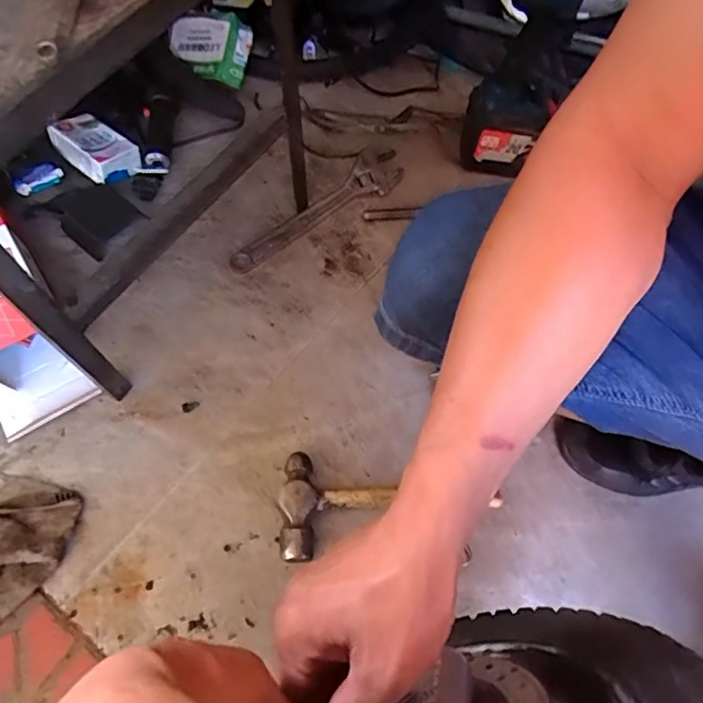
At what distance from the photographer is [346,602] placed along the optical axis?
283 mm

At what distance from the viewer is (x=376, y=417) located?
662mm

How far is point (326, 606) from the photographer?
287mm

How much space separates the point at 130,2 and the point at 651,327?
42.2 centimetres

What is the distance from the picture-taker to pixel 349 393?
68.1 cm

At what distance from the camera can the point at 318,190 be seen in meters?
0.826

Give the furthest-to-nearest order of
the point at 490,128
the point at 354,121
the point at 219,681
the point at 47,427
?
the point at 354,121
the point at 490,128
the point at 47,427
the point at 219,681

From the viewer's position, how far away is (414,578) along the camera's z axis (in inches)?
10.95

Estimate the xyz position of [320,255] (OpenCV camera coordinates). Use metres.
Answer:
(-0.042, -0.128, 0.757)

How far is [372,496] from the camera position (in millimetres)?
599

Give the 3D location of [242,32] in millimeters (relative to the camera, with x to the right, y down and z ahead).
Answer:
(-164, -481, 854)

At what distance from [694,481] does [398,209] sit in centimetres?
47.4

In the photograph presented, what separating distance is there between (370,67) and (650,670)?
0.892 meters

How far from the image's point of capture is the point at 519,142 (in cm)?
77.7

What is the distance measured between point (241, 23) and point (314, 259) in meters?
0.405

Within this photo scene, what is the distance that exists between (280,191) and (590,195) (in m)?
0.582

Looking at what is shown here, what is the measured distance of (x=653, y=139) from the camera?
11.54 inches

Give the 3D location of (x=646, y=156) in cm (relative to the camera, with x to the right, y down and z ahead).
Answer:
(15.5, -10.3, 29.7)

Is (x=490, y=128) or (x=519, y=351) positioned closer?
(x=519, y=351)

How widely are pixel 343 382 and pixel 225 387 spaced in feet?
0.457

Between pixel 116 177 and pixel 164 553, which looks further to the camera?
pixel 116 177

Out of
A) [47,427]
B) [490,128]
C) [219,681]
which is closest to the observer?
[219,681]

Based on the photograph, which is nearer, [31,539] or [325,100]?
[31,539]
